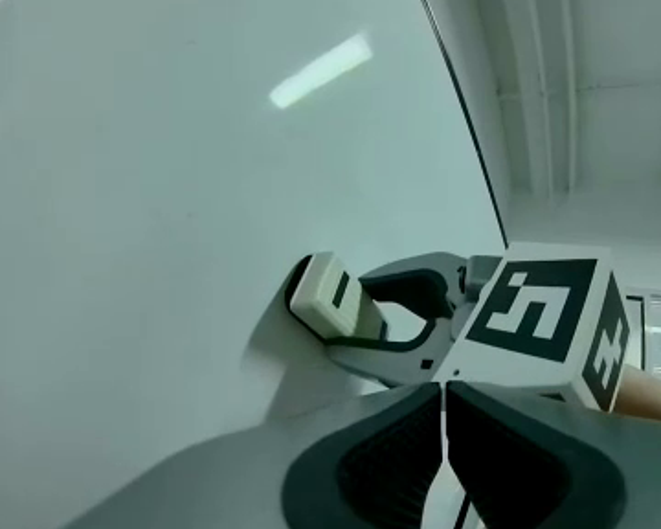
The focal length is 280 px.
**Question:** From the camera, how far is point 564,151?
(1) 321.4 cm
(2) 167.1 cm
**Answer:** (2)

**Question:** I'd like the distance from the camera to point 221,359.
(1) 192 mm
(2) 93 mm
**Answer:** (1)

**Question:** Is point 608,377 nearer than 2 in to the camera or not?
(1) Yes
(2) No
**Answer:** (2)

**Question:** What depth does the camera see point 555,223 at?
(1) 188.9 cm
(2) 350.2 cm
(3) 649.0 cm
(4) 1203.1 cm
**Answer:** (1)

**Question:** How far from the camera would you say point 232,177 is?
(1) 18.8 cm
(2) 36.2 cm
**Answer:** (1)

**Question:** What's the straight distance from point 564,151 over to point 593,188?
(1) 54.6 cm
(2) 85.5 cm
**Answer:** (1)

